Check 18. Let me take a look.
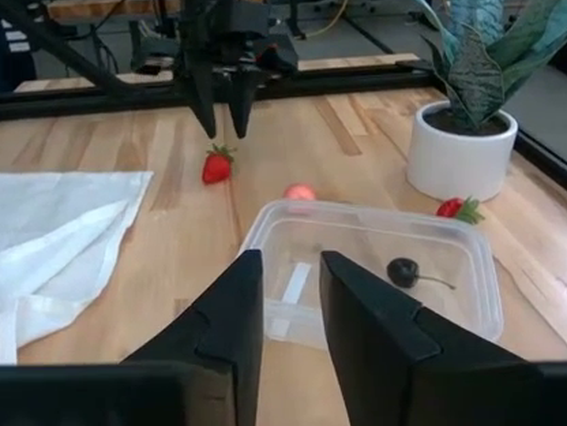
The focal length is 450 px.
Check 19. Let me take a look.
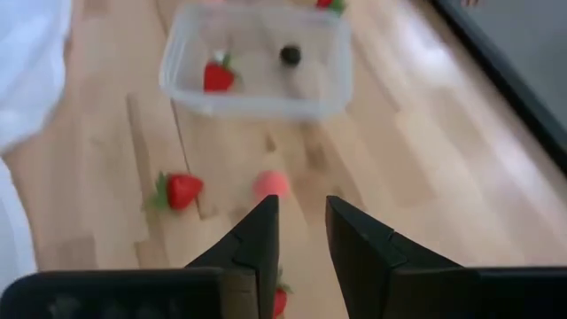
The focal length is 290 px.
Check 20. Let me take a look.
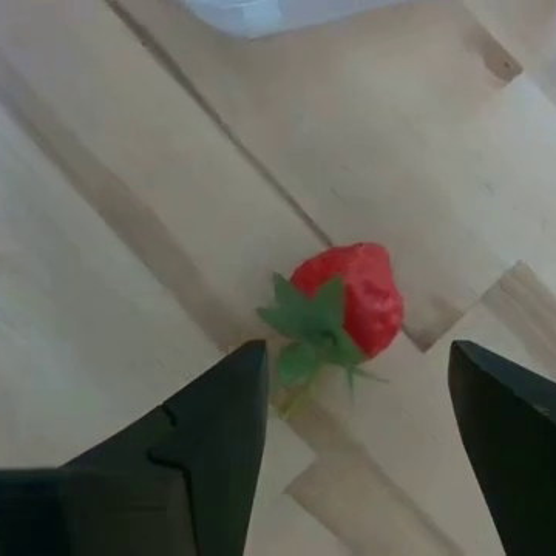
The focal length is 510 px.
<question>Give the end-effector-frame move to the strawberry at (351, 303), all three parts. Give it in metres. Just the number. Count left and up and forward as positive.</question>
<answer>(0.004, 0.006, 0.018)</answer>
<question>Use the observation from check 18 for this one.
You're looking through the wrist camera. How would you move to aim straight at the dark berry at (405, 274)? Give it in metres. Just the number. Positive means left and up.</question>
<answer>(-0.103, -0.123)</answer>
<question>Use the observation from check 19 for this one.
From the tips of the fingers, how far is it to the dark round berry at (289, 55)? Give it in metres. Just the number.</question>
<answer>0.244</answer>
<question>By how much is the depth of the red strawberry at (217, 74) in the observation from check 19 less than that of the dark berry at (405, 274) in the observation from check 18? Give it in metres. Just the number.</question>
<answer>0.058</answer>
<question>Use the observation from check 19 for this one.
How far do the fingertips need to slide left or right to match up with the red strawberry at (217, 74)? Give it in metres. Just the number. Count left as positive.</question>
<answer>0.075</answer>
